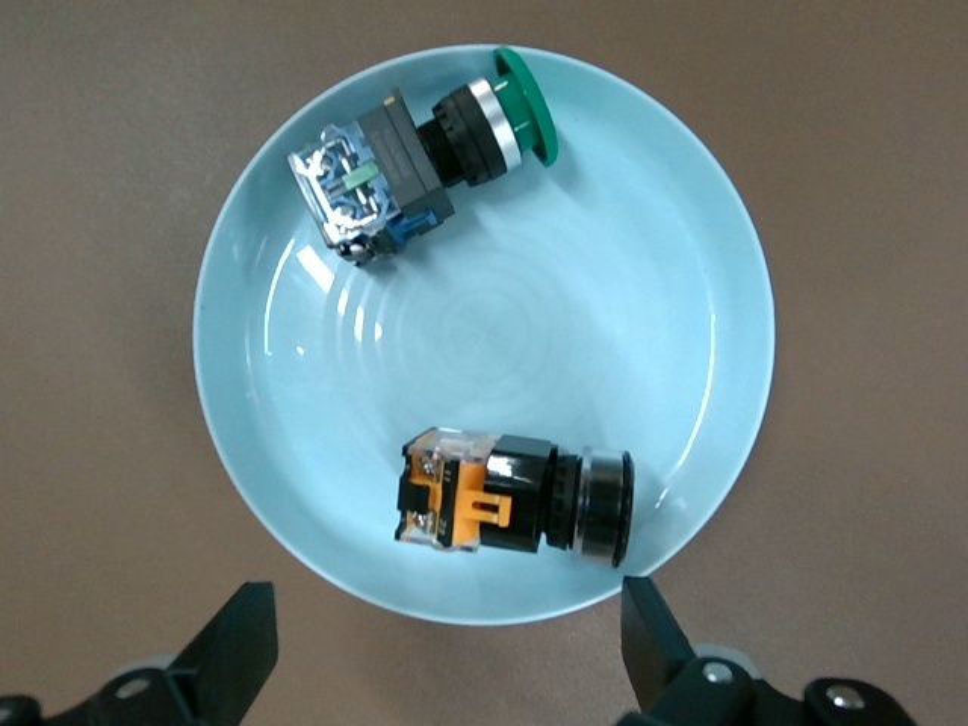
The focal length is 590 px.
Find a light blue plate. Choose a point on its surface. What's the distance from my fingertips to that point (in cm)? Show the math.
Where the fingertips would meet: pixel (451, 591), depth ≈ 16.4 cm
Light blue plate: pixel (590, 303), depth ≈ 19.9 cm
Forward = object depth − fingertip depth = 19.9 − 16.4 = 3.5 cm
Right of the fingertips ≈ 4.5 cm
Down from the fingertips ≈ -8.5 cm
Straight-line distance = √(forward² + right² + down²) = √(3.5² + 4.5² + (-8.5)²) = 10.2 cm
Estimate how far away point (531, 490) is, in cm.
16.4
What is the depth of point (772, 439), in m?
0.20
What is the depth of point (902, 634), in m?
0.19
